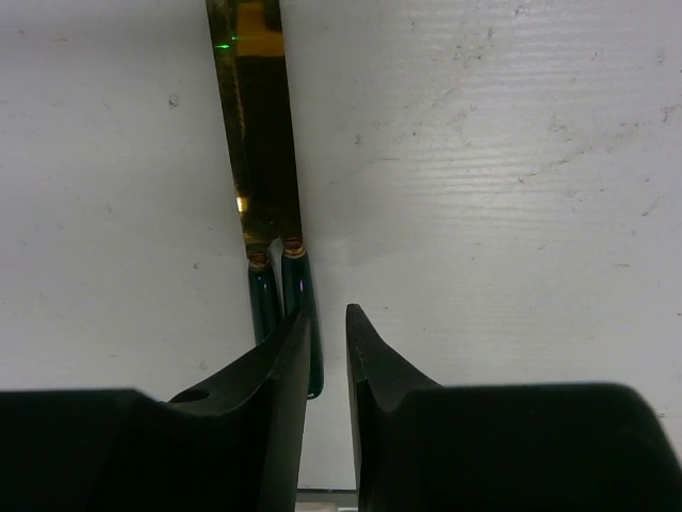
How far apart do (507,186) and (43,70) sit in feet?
0.50

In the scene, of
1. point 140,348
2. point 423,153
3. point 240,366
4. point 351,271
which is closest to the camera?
point 240,366

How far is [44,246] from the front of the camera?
0.536 ft

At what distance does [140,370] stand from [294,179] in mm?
134

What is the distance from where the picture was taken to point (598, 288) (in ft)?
0.55

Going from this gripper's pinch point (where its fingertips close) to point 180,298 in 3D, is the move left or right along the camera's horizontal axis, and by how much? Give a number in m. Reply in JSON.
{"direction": "left", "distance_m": 0.063}

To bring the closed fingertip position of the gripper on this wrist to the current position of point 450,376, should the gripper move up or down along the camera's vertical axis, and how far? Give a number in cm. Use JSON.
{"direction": "down", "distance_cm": 3.7}

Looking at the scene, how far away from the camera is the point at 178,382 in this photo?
0.21m

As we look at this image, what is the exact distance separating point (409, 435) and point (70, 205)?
0.534 ft

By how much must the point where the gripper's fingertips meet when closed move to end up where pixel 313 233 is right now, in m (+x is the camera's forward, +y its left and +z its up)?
(0.008, 0.006, 0.029)

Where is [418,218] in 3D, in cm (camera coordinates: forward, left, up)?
(15.2, -2.7, 1.5)

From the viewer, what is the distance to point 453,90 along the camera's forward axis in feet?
0.41

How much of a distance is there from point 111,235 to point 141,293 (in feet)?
0.10

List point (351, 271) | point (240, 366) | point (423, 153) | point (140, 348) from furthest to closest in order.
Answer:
point (140, 348)
point (351, 271)
point (423, 153)
point (240, 366)

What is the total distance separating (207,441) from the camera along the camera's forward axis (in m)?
0.05

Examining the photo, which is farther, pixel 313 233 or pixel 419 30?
pixel 313 233

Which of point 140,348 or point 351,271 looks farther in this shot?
point 140,348

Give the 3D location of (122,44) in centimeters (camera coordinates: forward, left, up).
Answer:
(12.1, 6.4, 6.2)

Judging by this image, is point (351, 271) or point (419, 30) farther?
point (351, 271)

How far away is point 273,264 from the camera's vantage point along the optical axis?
0.16m

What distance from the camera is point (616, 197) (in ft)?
0.48

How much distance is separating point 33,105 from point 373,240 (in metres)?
0.12

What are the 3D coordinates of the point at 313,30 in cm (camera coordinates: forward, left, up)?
(11.8, 0.8, 6.4)

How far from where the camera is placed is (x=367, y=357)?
0.308 feet

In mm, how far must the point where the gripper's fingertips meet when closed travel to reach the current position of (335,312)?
30

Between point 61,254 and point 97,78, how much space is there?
76mm

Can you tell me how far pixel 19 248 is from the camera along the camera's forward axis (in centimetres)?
16.4
